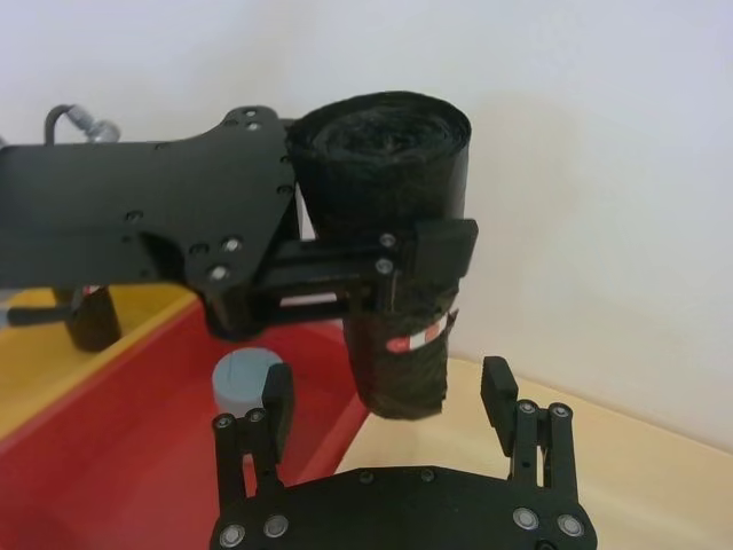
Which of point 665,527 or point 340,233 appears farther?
point 665,527

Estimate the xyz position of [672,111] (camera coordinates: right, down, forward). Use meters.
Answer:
(0.151, -0.081, 0.221)

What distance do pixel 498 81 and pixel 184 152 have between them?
186 mm

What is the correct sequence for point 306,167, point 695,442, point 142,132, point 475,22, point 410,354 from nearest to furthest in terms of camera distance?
point 306,167 < point 410,354 < point 475,22 < point 695,442 < point 142,132

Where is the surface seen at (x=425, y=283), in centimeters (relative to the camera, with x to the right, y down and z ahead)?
(1.7, 0.3, 13.6)

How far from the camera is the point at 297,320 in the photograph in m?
0.12

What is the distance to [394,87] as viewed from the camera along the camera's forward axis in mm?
278

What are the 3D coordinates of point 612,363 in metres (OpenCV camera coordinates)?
(0.163, 0.059, 0.300)

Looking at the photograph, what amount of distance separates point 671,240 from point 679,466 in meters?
0.16

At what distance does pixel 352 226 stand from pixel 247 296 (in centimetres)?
3.3

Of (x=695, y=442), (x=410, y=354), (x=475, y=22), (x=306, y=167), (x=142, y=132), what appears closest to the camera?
(x=306, y=167)

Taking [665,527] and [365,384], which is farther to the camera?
[665,527]

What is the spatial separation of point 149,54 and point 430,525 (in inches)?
14.91

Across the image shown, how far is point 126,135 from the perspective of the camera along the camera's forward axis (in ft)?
1.30

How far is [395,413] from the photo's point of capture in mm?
209

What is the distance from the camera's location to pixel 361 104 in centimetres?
13.6

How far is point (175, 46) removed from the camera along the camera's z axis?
329 millimetres

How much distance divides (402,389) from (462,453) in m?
0.20

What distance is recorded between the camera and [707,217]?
0.769ft

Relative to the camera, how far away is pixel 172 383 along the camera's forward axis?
1.228 feet

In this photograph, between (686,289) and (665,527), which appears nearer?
(686,289)

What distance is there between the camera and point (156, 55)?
0.34 metres

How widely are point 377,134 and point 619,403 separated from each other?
0.28 m
